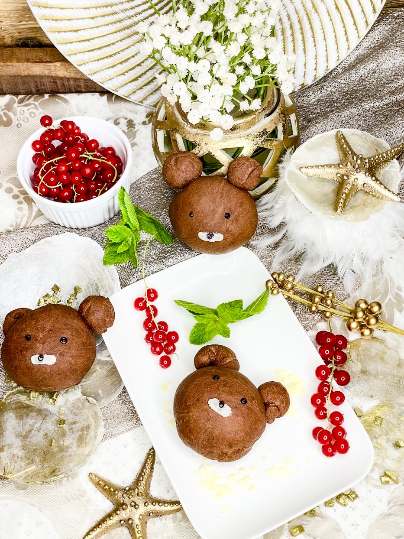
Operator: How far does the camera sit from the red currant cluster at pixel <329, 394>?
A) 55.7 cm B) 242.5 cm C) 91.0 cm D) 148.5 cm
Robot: A) 55.7 cm
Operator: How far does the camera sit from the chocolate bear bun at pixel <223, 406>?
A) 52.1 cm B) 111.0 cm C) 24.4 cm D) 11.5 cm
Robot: A) 52.1 cm
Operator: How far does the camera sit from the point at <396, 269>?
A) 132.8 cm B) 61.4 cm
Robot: B) 61.4 cm
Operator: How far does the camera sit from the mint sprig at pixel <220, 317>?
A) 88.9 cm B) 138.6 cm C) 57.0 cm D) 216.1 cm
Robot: C) 57.0 cm
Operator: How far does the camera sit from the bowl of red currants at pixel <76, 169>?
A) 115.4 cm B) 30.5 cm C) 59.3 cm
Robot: C) 59.3 cm
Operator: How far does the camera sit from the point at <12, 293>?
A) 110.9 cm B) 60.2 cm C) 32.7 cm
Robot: B) 60.2 cm
